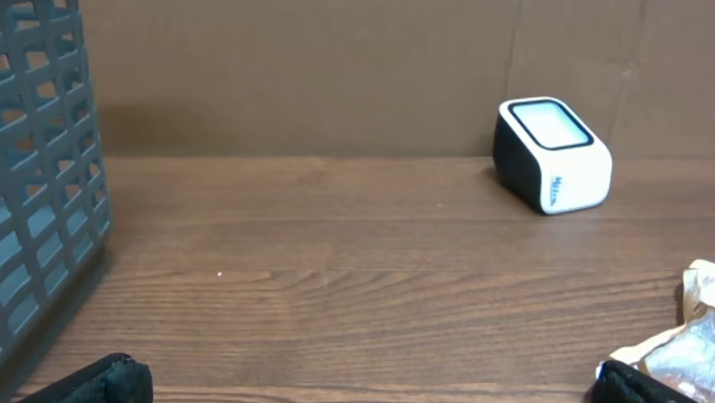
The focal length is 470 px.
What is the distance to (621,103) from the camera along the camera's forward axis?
586mm

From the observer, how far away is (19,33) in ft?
0.905

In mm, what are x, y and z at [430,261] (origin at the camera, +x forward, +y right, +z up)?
(410, 65, -53)

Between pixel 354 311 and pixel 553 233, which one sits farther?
pixel 553 233

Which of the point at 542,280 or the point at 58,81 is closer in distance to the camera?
the point at 58,81

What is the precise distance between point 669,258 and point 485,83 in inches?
11.42

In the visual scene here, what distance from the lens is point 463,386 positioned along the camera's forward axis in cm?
29.1

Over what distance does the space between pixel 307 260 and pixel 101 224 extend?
170mm

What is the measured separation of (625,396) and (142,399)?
0.095 metres

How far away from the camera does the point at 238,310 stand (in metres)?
0.357

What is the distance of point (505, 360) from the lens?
30.9 cm

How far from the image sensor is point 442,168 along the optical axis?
58.5 cm

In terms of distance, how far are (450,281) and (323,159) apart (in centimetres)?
28.5

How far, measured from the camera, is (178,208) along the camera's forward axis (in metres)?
0.503

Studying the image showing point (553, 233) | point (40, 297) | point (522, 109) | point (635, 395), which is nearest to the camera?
point (635, 395)

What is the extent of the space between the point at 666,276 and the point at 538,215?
0.128 metres

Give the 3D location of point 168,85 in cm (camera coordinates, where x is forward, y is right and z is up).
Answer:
(60.3, -24.1, 14.8)

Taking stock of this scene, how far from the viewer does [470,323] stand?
341 millimetres

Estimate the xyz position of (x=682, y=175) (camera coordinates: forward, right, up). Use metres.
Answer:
(0.558, 0.399, 0.032)

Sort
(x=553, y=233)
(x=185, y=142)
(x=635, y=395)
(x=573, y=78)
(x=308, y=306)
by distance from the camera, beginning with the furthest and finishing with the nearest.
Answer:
1. (x=185, y=142)
2. (x=573, y=78)
3. (x=553, y=233)
4. (x=308, y=306)
5. (x=635, y=395)

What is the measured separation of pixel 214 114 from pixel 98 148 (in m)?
0.256

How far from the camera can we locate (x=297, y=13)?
553 mm

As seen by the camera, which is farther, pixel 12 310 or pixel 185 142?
pixel 185 142
